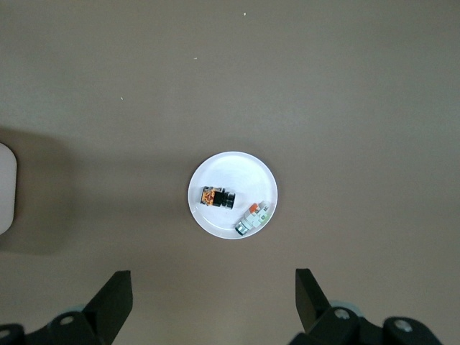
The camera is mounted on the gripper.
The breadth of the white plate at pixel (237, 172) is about 0.18 m.
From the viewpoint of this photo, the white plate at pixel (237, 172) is 0.58 m away.
